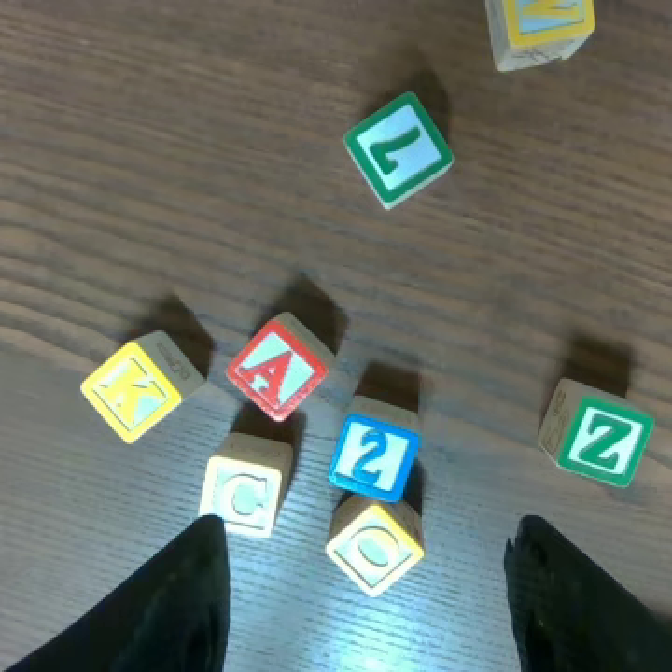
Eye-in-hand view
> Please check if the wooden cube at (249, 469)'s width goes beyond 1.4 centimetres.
yes
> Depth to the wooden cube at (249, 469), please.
approx. 23.6 centimetres
